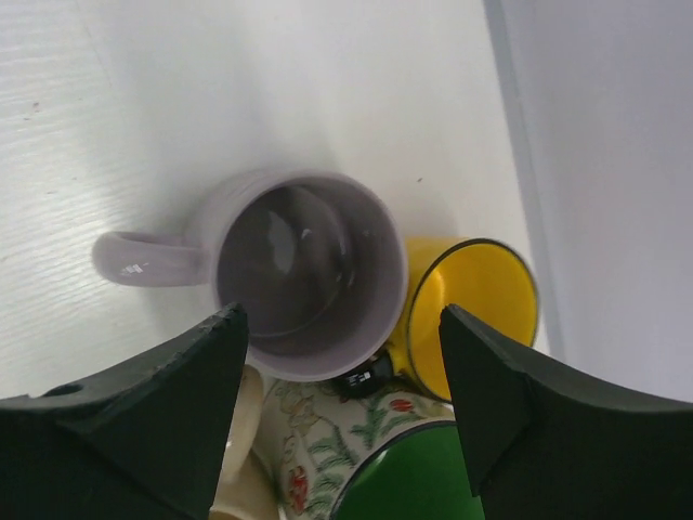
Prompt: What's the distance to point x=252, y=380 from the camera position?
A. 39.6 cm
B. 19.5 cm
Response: B

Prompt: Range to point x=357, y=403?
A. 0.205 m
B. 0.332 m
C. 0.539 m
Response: A

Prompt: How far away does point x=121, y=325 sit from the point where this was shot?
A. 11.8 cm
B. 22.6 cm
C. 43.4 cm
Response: B

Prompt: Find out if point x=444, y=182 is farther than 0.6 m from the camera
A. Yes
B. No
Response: B

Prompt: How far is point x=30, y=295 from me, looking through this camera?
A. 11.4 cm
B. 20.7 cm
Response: B

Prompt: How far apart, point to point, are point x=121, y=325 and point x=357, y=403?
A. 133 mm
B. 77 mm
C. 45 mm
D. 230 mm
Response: A

